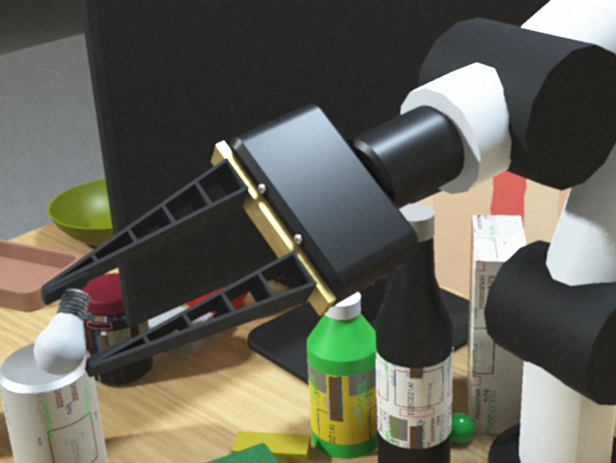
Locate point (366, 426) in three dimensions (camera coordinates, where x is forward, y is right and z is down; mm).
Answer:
(804, 49, 163)

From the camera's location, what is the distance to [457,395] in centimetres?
88.7

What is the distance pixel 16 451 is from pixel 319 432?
248 mm

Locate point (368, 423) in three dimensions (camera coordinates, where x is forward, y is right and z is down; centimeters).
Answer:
(80.4, 5.0, 16.0)

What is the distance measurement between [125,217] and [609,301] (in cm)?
35.9

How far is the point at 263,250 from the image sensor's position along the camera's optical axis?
84.5 centimetres

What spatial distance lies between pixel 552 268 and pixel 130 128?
1.065 ft

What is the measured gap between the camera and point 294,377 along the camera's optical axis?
924mm

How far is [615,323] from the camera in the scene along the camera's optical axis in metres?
0.64

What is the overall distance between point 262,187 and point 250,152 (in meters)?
0.02

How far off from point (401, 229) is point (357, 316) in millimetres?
280

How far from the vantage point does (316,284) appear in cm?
48.7

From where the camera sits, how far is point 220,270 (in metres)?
0.82

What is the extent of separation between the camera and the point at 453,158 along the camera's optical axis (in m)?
0.54

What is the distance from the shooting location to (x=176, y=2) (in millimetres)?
707

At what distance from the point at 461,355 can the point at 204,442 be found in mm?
271

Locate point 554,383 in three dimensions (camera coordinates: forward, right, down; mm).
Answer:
(683, 175, 108)

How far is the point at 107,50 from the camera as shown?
26.78 inches
